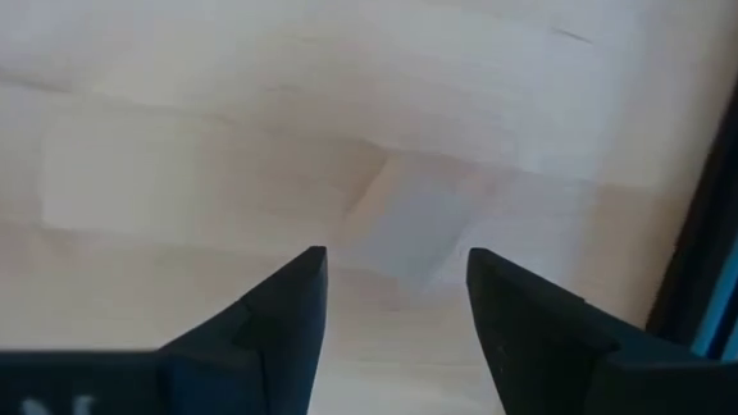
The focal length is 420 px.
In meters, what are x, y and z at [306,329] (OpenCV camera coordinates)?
(-0.012, 0.024, 0.081)

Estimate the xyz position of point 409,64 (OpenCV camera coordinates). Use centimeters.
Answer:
(1.3, -4.6, 13.3)

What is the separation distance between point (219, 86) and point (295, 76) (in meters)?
0.025

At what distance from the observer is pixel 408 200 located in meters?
0.143

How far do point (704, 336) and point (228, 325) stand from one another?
16.6 cm

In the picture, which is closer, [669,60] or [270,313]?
[270,313]

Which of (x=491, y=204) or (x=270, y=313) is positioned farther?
(x=491, y=204)

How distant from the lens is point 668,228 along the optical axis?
152mm

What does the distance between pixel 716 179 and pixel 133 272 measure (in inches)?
8.12

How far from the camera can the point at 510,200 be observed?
14.5 centimetres

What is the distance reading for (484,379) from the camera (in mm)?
162

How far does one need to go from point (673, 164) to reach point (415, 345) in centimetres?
11.1

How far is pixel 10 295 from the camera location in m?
0.143

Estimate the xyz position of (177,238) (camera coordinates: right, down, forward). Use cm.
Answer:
(-6.6, 1.1, 14.2)

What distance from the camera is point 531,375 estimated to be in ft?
0.250

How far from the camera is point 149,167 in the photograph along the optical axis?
0.136 m

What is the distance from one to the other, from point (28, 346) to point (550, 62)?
0.208 metres

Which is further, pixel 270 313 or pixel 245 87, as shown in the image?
pixel 245 87

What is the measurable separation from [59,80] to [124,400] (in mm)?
134

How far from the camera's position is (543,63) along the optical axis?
0.444 feet

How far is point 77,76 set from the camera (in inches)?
5.04
